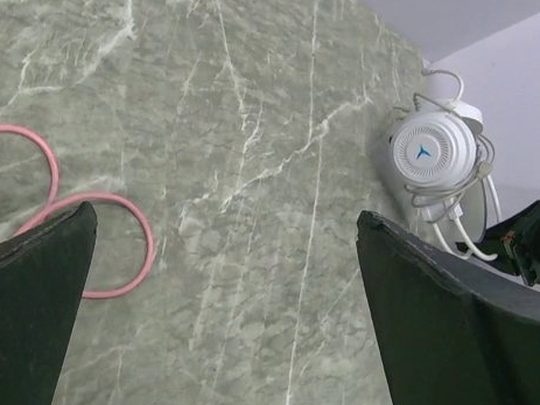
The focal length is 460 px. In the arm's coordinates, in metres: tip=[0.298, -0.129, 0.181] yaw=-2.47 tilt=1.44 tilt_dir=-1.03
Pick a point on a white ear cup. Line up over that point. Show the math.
White ear cup: at (435, 149)
Going straight down, the gripper lands at: (22, 296)
Error right in the picture ≈ 0.368 m
Error up in the picture ≈ 0.208 m
Picture right, in the arm's axes = (cos(yaw), sin(yaw)) = (cos(-2.47), sin(-2.47)) = (-0.783, -0.622)
Picture up, in the arm's axes = (-sin(yaw), cos(yaw)) = (0.622, -0.783)
Move = error right * picture right + error up * picture up = 0.368 * (-0.783, -0.622) + 0.208 * (0.622, -0.783) = (-0.159, -0.392) m
Target = tip + move = (0.298, -0.129) + (-0.159, -0.392) = (0.139, -0.521) m
Length of the move = sqrt((-0.159)^2 + (-0.392)^2) = 0.423 m
Lined up already (within 0.02 m)? 0.423 >= 0.02, so no
